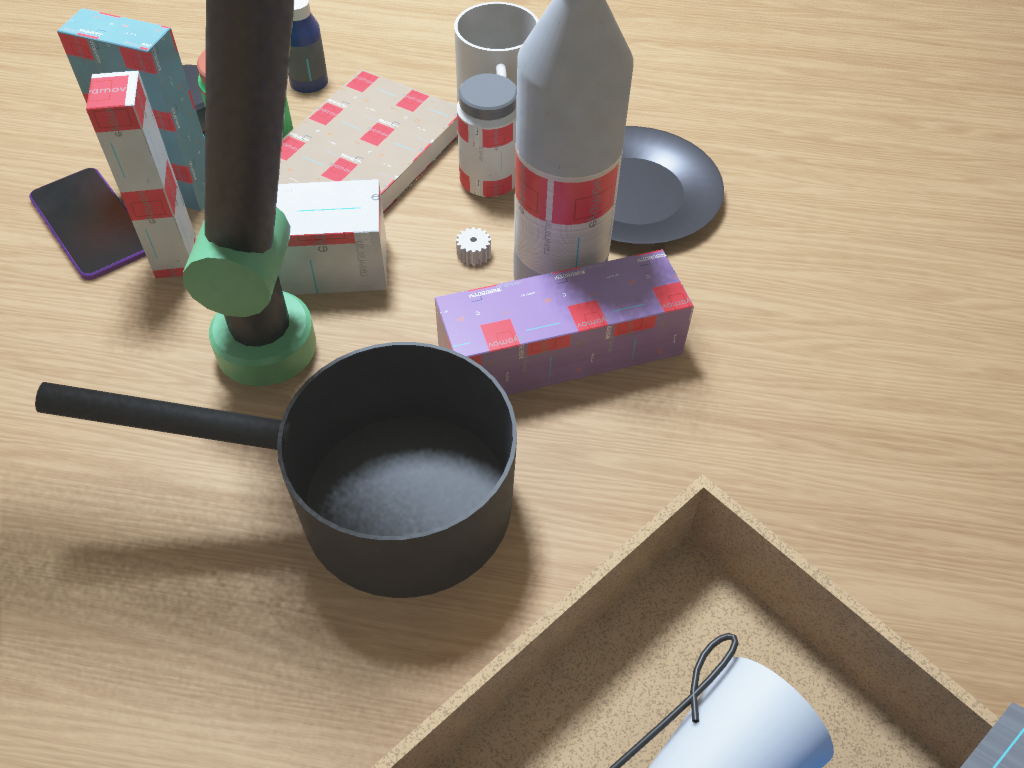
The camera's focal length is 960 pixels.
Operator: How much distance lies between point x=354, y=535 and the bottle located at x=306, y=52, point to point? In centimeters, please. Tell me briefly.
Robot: Between point x=354, y=535 and the bottle located at x=306, y=52, the distance is 62.0 cm.
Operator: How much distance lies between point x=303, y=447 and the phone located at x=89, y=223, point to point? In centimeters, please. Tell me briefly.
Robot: Between point x=303, y=447 and the phone located at x=89, y=223, the distance is 37.9 cm.
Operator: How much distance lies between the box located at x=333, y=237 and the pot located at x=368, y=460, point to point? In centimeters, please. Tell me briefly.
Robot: Between the box located at x=333, y=237 and the pot located at x=368, y=460, the distance is 20.3 cm.
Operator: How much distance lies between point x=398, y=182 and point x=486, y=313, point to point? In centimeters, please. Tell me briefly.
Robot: Between point x=398, y=182 and point x=486, y=313, the distance is 24.0 cm.
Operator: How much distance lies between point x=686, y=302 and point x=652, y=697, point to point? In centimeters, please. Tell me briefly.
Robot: Between point x=686, y=302 and point x=652, y=697, the distance is 32.1 cm.
